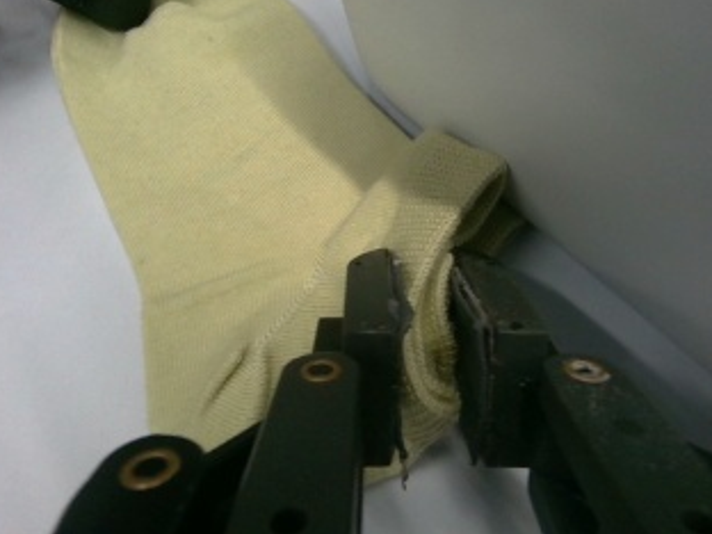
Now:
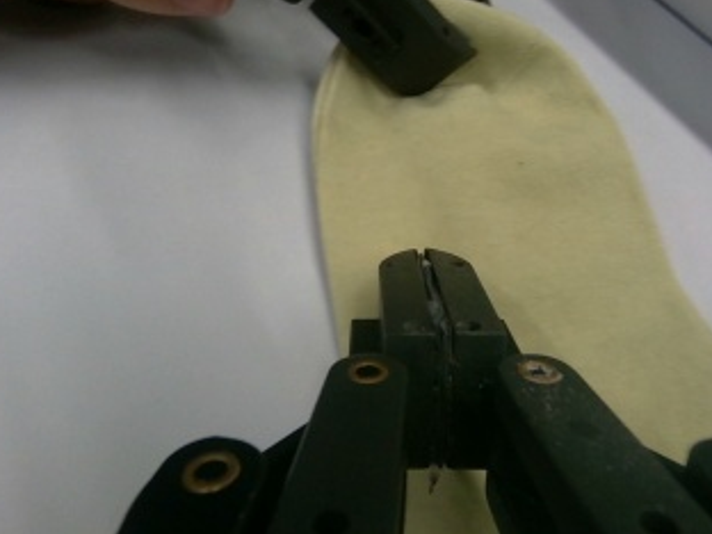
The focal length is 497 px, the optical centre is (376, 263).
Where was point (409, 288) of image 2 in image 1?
on the gripper
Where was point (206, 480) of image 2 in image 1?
on the gripper
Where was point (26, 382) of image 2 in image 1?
out of view
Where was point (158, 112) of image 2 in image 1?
out of view
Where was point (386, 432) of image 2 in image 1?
on the gripper
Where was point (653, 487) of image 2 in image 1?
on the gripper
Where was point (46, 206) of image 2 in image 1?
out of view
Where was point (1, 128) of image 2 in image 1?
out of view
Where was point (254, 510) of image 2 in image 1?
on the gripper
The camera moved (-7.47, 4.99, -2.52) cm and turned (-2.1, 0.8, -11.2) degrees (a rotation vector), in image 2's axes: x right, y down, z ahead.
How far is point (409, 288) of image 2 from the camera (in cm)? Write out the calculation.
In image 1: it moves with the camera, so can't triangulate
Depth by eye ≈ 8.5 cm
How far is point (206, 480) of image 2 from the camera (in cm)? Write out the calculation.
In image 1: it moves with the camera, so can't triangulate
Depth by eye ≈ 5.3 cm
